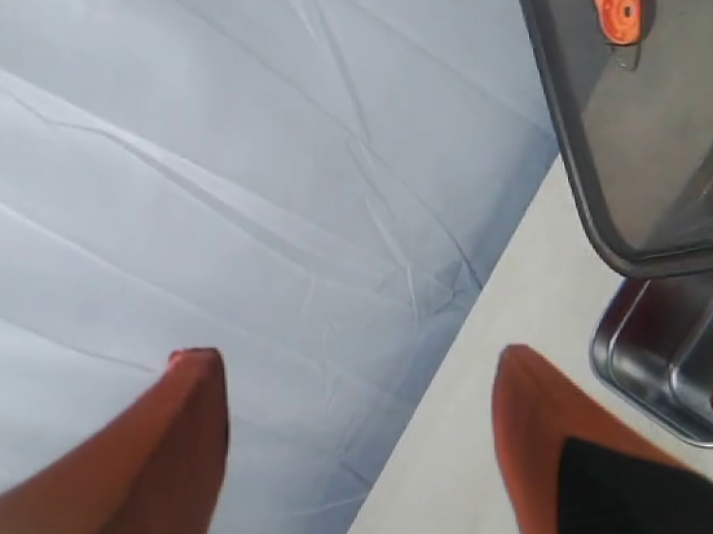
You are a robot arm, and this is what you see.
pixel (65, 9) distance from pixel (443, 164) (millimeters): 458
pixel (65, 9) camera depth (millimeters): 657
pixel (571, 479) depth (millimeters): 86
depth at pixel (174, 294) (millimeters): 731
